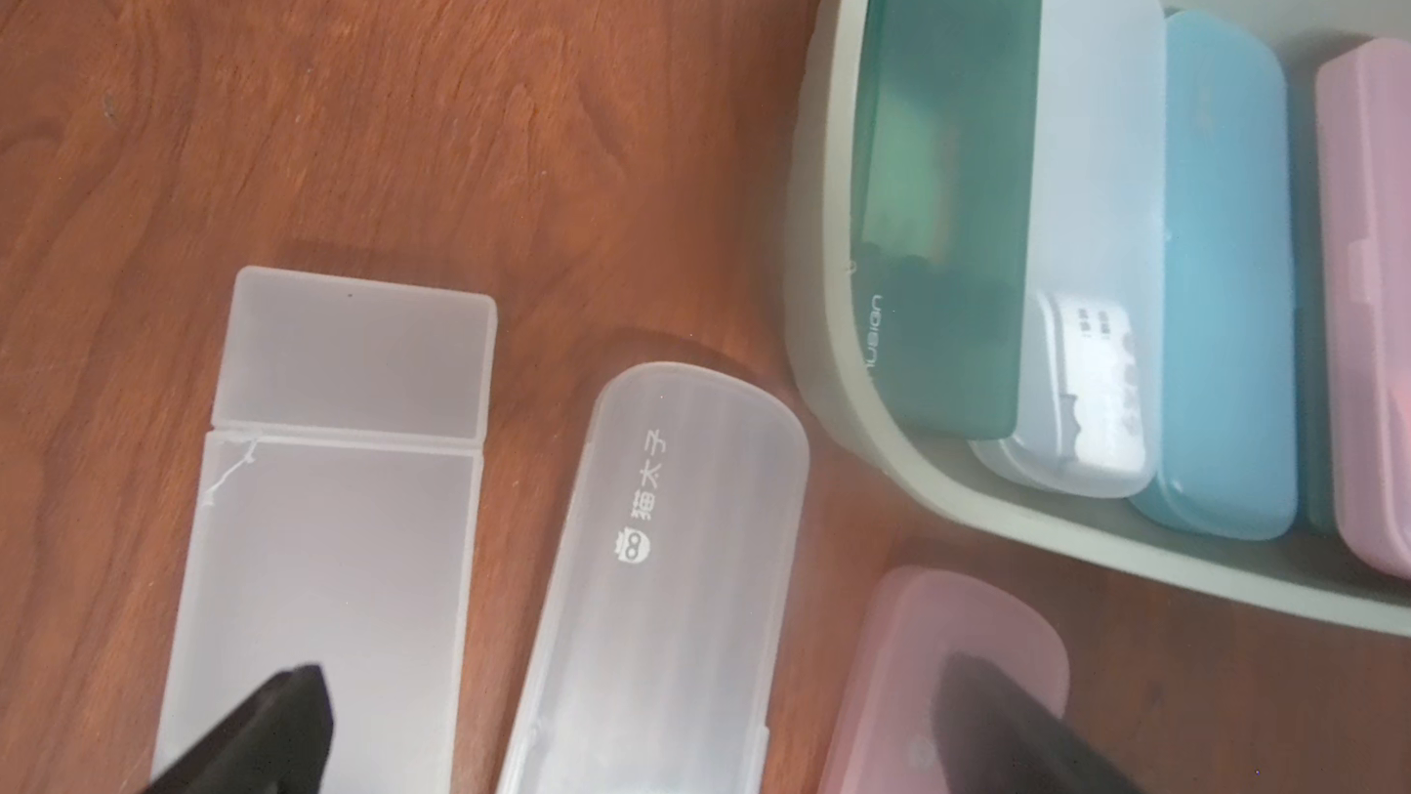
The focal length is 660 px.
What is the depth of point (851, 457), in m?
0.243
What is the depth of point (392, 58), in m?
0.226
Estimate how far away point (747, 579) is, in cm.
20.9
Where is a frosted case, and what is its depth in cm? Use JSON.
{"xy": [629, 778], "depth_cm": 19.6}
